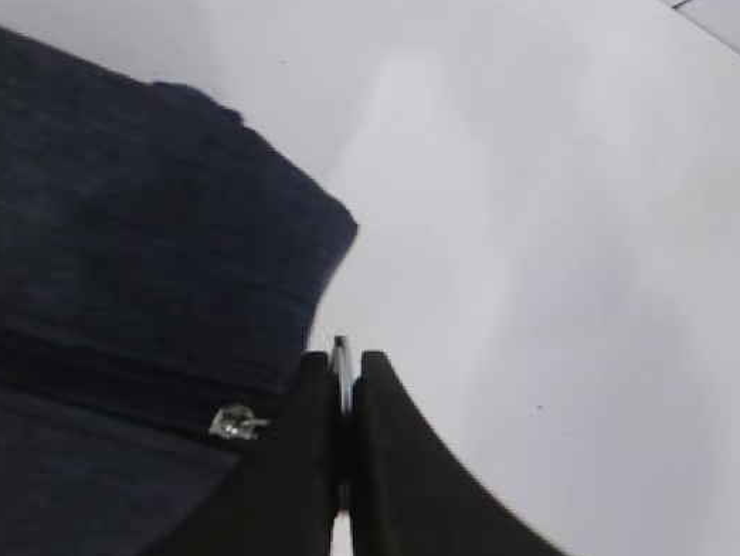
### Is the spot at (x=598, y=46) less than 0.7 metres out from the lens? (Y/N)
Y

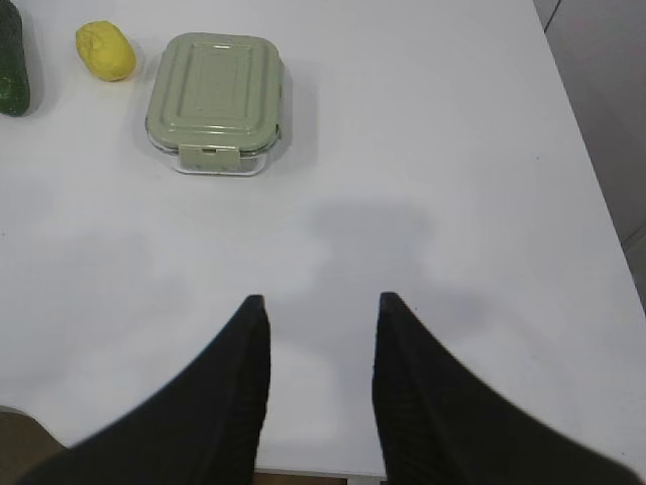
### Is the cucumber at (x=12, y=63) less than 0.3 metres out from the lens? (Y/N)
N

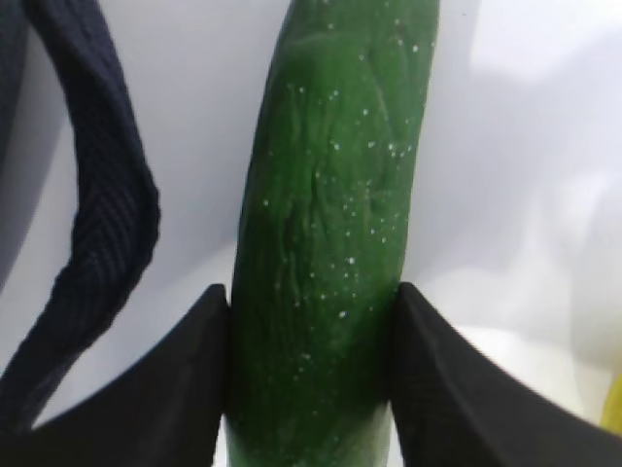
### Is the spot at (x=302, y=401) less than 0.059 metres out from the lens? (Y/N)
N

